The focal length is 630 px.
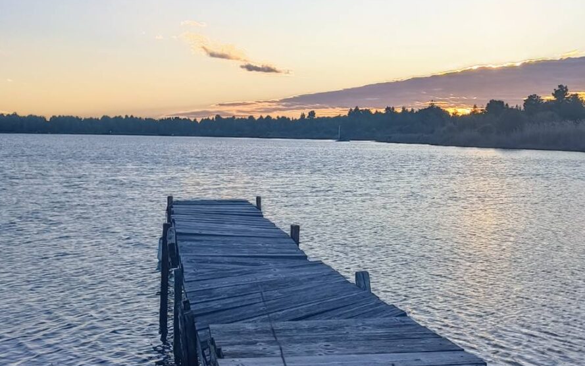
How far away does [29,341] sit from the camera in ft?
38.7

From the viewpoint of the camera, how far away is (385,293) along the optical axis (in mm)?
15119

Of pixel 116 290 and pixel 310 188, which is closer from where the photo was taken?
pixel 116 290

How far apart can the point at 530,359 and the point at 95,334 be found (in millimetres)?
8100

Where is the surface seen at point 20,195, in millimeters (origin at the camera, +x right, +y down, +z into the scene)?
(-17132, 813, 39513)

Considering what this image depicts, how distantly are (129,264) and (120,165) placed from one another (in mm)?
61158

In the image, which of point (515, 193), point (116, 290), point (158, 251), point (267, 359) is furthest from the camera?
point (515, 193)

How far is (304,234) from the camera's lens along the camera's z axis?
24795mm

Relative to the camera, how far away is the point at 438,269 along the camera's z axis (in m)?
18.3

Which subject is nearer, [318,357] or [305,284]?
[318,357]

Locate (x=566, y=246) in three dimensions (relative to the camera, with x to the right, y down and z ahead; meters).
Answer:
(10.06, 2.33, 22.95)

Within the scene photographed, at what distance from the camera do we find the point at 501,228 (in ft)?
92.0

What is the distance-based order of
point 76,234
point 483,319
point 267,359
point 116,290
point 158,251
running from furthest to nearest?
1. point 76,234
2. point 158,251
3. point 116,290
4. point 483,319
5. point 267,359

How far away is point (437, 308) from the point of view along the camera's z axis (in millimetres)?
13914

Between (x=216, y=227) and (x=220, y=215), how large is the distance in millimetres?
2311

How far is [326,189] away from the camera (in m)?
46.6

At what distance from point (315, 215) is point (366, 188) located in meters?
17.9

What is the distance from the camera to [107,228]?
26418 mm

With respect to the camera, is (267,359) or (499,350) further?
(499,350)

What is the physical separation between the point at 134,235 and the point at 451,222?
1456 centimetres

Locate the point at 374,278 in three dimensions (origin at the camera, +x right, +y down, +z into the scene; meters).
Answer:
(2.22, 2.56, 16.86)

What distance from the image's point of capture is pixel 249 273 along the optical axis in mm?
10341

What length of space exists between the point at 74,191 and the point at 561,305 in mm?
36108
